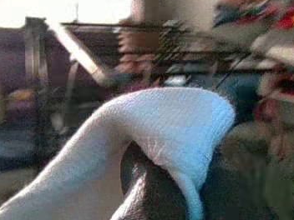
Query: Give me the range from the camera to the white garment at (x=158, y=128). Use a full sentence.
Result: The camera depth at the white garment at (x=158, y=128) is 0.076 metres.
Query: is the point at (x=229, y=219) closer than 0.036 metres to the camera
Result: No.
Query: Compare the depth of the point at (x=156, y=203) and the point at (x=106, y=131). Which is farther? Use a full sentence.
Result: Looking at the point at (x=156, y=203) and the point at (x=106, y=131), the one further back is the point at (x=106, y=131).
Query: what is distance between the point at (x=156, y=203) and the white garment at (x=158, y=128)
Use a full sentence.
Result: The estimated distance from the white garment at (x=158, y=128) to the point at (x=156, y=203) is 0.019 metres.
